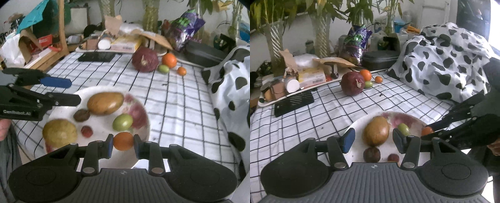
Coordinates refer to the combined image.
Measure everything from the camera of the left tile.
Input: Which is closer to where the photo was taken from, the plate seen at (145,115) or the orange fruit seen at (123,141)?
Output: The orange fruit is nearer the lens.
Input: Are the camera and the surface at (142,54) separated by more than 20 inches?
Output: Nope.
Input: How far from the camera would you say the surface at (187,31) is?
Output: About 13.1 inches from the camera.
Input: I'd like the distance from the camera to the surface at (116,100).
Output: It's roughly 8.7 inches from the lens.
Input: Quick one: depth of the surface at (125,159)?
Output: Around 6.6 inches.
